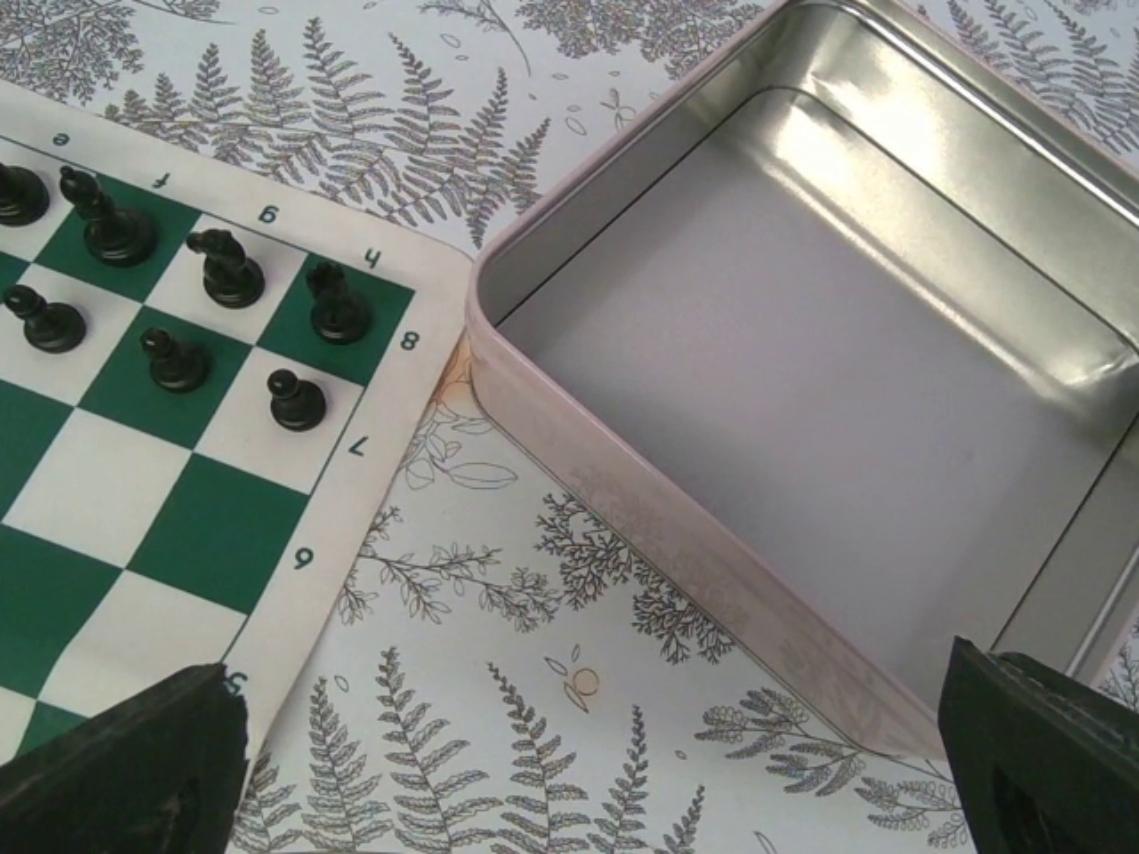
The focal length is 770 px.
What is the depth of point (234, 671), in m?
0.205
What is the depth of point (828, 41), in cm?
27.0
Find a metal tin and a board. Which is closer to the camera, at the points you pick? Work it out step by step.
Metal tin: pixel (871, 346), depth ~ 26.6 cm
Board: pixel (100, 534), depth ~ 21.1 cm
Compare the depths: 21.1 < 26.6
Closer to the camera: board
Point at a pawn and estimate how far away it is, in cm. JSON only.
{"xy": [54, 321], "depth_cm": 22.3}
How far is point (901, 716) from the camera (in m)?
0.182
